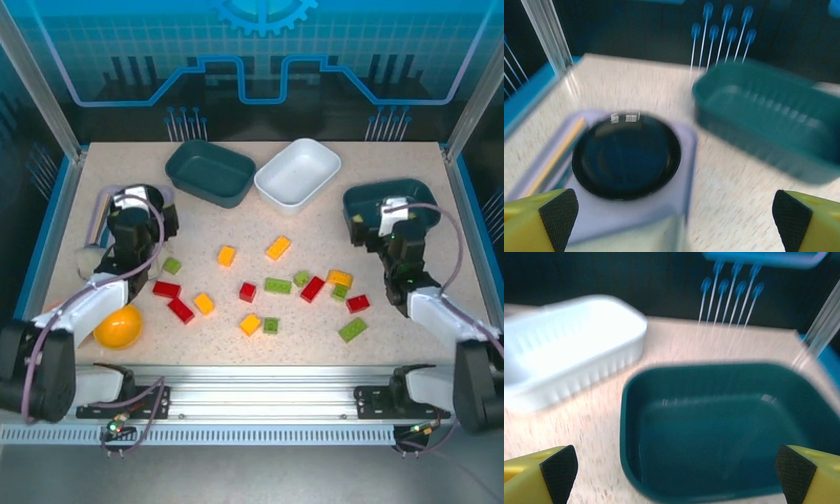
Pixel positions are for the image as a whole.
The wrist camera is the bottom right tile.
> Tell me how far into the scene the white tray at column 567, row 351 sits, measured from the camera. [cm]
36.9 centimeters
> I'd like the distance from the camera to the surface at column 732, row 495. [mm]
165 millimeters
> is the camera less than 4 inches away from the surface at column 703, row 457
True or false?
false
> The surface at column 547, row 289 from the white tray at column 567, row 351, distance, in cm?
18.9 centimeters
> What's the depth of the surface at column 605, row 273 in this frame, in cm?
42.1 centimeters
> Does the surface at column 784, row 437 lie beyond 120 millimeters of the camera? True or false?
true
